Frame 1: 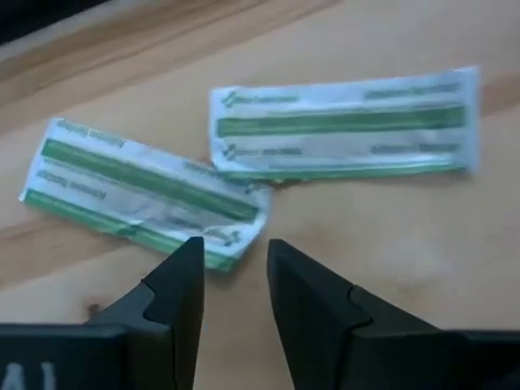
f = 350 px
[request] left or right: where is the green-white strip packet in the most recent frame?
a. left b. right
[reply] a
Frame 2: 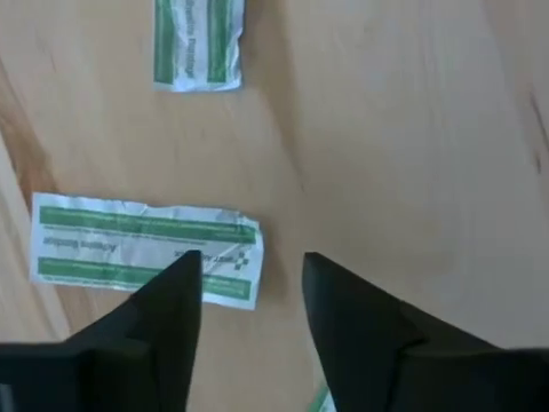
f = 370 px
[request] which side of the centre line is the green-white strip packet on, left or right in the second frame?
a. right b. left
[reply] b
